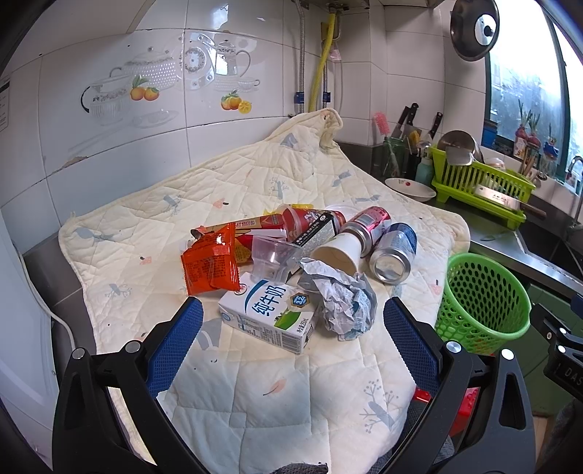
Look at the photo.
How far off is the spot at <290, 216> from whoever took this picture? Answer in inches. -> The spot at <290, 216> sits about 13.7 inches away.
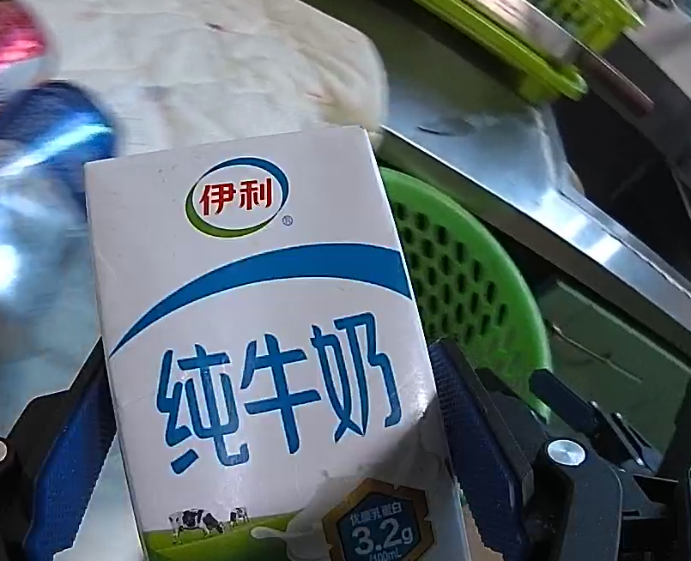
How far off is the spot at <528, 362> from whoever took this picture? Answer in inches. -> The spot at <528, 362> sits about 16.7 inches away.
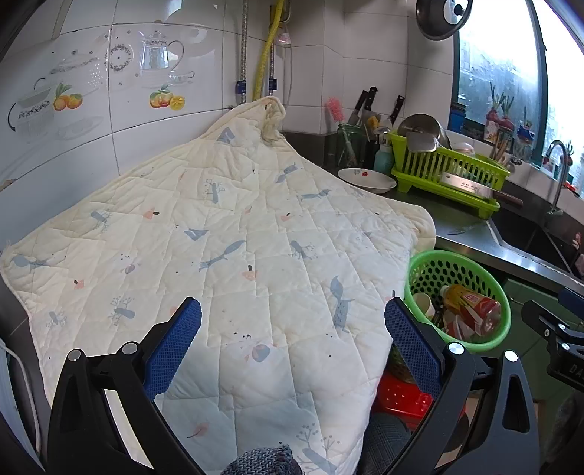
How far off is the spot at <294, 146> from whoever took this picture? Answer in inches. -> The spot at <294, 146> sits about 32.6 inches away.
